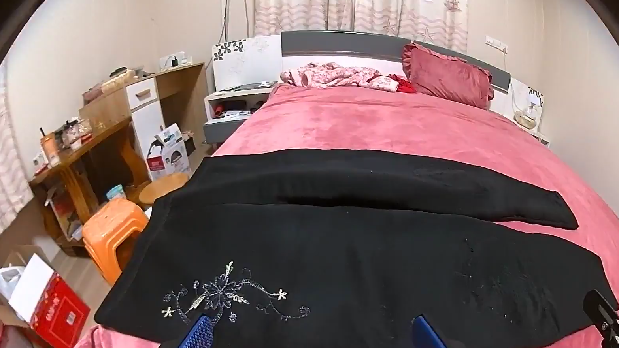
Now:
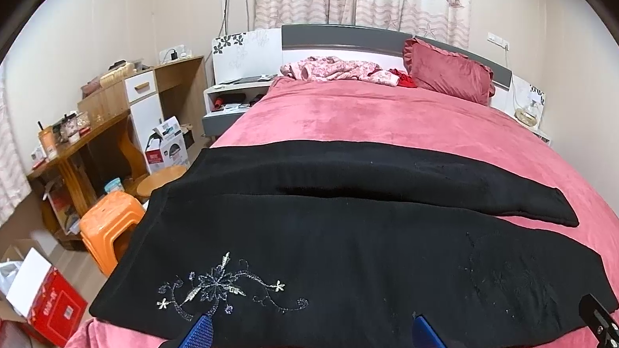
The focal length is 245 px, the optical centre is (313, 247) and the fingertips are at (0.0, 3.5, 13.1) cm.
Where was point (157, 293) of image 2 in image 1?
[162, 301]
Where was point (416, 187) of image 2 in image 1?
[415, 195]
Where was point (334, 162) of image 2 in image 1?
[334, 171]
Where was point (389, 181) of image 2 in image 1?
[387, 190]
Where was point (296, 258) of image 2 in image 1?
[297, 267]
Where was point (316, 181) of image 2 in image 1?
[316, 190]
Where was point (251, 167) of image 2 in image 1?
[252, 176]
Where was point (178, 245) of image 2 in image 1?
[182, 254]
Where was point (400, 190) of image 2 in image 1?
[399, 198]
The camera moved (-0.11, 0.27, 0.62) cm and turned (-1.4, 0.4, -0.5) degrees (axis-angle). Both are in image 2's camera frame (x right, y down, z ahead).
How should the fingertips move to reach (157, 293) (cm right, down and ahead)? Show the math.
Match in image 1: (162, 301)
Lens distortion: too large to triangulate
Depth: about 21.1 cm
Right of the camera: about -16.0 cm
Down from the camera: about 4.8 cm
From the fingertips = (right, down, depth) - fingertips = (-16.0, 4.8, 21.1) - (0.0, 3.5, 13.1) = (-16.0, 1.3, 8.0) cm
Between the fingers? no
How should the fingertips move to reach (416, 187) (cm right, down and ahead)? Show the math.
Match in image 1: (415, 195)
Lens distortion: small
Without the rotation = (415, 195) rotated by (1.4, -0.4, 0.5) degrees = (414, 190)
Disparity in y = 190 - 187 = 3 px, too small to triangulate
Depth: about 30.3 cm
Right of the camera: about 13.9 cm
Down from the camera: about -8.1 cm
From the fingertips = (right, down, depth) - fingertips = (13.9, -8.1, 30.3) - (0.0, 3.5, 13.1) = (13.9, -11.6, 17.2) cm
Between the fingers? no
